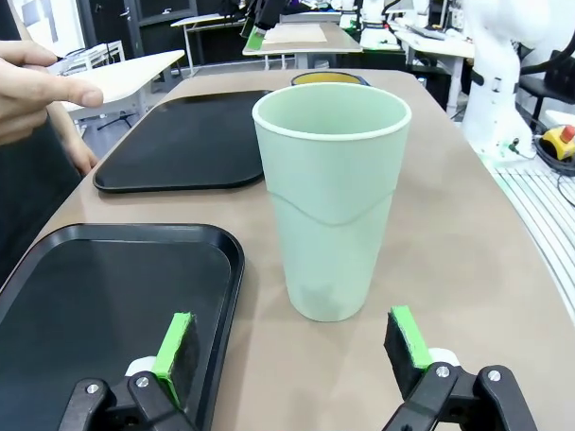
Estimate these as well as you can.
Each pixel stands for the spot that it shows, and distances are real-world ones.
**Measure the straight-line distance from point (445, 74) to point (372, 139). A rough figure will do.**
247 cm

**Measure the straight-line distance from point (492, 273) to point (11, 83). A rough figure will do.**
41 cm

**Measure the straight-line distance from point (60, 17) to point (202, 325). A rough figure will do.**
597 cm

